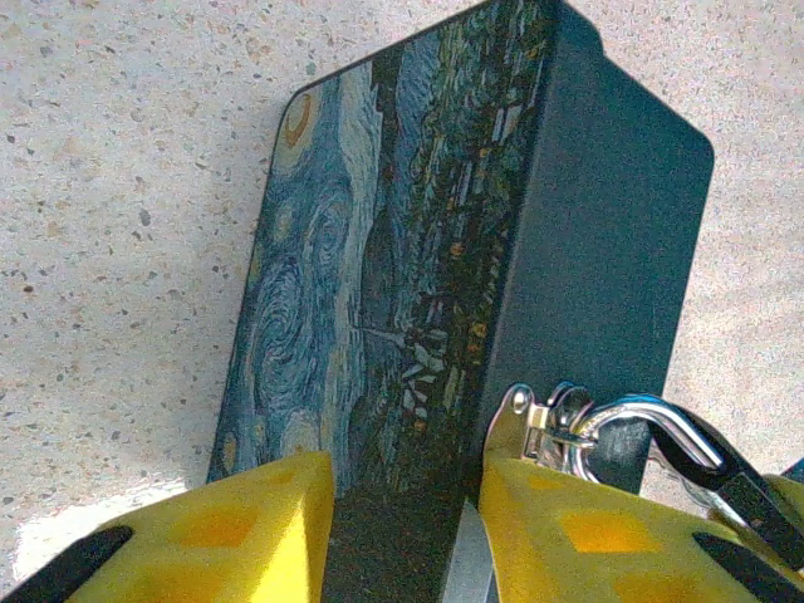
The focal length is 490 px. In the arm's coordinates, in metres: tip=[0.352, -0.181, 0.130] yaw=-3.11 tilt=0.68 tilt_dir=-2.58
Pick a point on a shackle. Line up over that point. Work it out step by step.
Shackle: pixel (641, 415)
Spot straight below the gripper: (373, 454)
Offset right in the picture: about 0.046 m
Offset up in the picture: about 0.009 m
Picture right, in the arm's axes = (cos(yaw), sin(yaw)) = (cos(-3.11), sin(-3.11)) = (-1.000, -0.032)
Picture up, in the arm's axes = (-sin(yaw), cos(yaw)) = (0.032, -1.000)
Move = offset right * picture right + offset up * picture up = 0.046 * (-1.000, -0.032) + 0.009 * (0.032, -1.000) = (-0.046, -0.010) m
Goal = tip + move = (0.352, -0.181) + (-0.046, -0.010) = (0.306, -0.191) m
Length of the move = sqrt((-0.046)^2 + (-0.010)^2) = 0.047 m
Already lined up (within 0.02 m)? 0.047 >= 0.02, so no
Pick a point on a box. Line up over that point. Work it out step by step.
Box: pixel (377, 264)
Spot straight below the gripper: (373, 454)
Offset right in the picture: about 0.012 m
Offset up in the picture: about 0.039 m
Picture right, in the arm's axes = (cos(yaw), sin(yaw)) = (cos(-3.11), sin(-3.11)) = (-1.000, -0.032)
Picture up, in the arm's axes = (-sin(yaw), cos(yaw)) = (0.032, -1.000)
Move = offset right * picture right + offset up * picture up = 0.012 * (-1.000, -0.032) + 0.039 * (0.032, -1.000) = (-0.011, -0.039) m
Goal = tip + move = (0.352, -0.181) + (-0.011, -0.039) = (0.341, -0.220) m
Length of the move = sqrt((-0.011)^2 + (-0.039)^2) = 0.041 m
Already lined up (within 0.02 m)? 0.041 >= 0.02, so no
